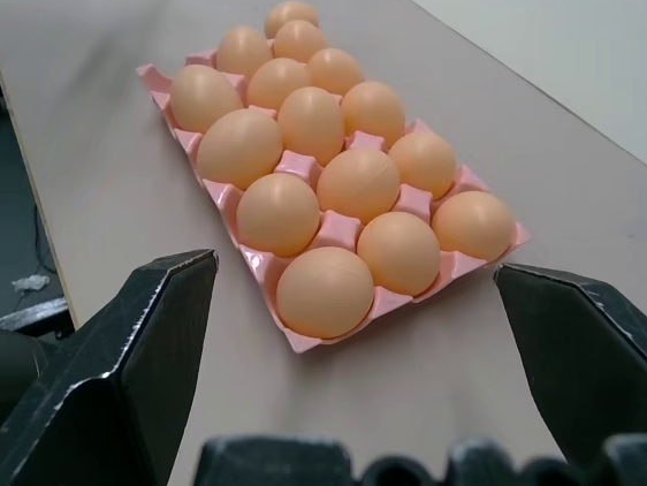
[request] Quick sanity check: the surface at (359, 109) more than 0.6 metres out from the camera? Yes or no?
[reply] No.
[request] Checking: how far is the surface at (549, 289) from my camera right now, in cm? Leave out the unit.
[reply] 8.1
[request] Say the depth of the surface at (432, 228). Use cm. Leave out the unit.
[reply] 23.4
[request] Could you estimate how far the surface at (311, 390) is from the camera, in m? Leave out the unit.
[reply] 0.193
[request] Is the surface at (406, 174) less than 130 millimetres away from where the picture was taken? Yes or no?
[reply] No.
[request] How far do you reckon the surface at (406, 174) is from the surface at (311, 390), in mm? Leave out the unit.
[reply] 120
